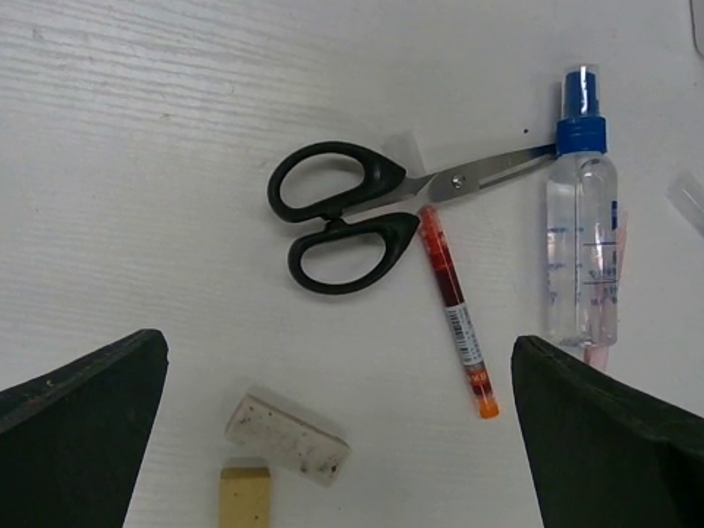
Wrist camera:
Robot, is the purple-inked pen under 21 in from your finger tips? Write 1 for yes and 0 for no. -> 1
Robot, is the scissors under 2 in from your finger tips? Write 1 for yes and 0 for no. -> 0
